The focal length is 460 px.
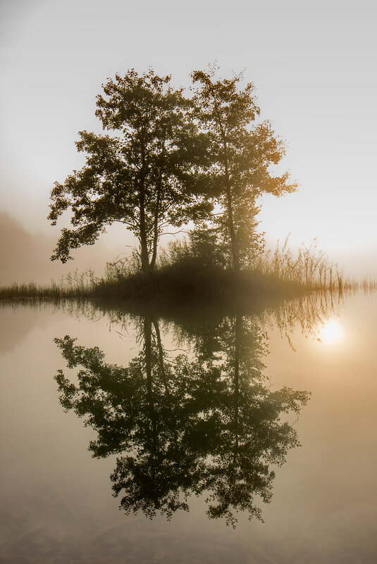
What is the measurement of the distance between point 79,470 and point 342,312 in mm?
9445

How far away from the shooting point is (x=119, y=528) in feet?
6.19

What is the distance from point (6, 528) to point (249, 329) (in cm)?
629

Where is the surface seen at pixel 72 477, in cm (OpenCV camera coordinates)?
(-59, 99, 235)

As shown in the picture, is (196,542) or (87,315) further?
(87,315)

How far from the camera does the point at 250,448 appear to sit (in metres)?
2.70

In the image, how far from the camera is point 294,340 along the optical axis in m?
6.75

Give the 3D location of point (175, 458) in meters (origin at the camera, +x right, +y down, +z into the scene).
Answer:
(-0.07, 0.97, 2.55)

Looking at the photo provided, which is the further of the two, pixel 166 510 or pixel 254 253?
pixel 254 253

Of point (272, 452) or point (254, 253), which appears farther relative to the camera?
point (254, 253)

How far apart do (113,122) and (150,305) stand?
13.6 meters

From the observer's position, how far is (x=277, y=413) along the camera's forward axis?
3.20 m

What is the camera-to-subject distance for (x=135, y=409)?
3465 millimetres

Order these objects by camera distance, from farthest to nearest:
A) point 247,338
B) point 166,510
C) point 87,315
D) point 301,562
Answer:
point 87,315
point 247,338
point 166,510
point 301,562

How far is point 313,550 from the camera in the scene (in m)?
1.70

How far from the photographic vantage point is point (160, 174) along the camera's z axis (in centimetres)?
2534

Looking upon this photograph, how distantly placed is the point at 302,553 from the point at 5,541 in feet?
3.71

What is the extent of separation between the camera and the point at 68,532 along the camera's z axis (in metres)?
1.86

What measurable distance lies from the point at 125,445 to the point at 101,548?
40.3 inches

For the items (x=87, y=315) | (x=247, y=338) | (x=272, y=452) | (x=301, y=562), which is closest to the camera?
(x=301, y=562)

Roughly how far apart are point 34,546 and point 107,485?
54 centimetres

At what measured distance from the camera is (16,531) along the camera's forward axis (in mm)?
1863

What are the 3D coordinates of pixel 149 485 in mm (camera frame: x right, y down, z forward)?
(-189, 992, 2264)
